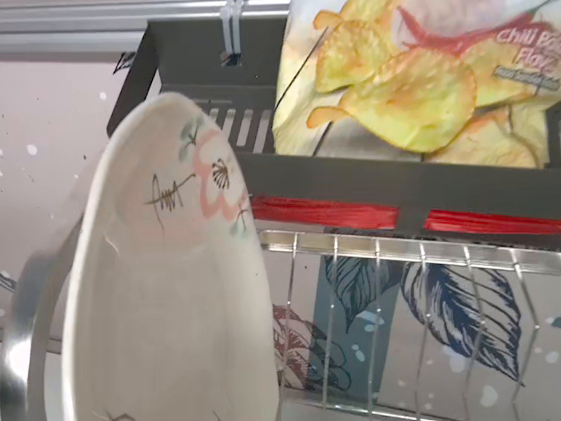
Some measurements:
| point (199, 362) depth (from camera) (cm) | 19.7 |
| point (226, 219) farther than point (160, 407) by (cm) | 7.9 |
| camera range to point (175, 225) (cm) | 18.9 |
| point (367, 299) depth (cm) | 57.8 |
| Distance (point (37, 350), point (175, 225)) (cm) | 6.8 |
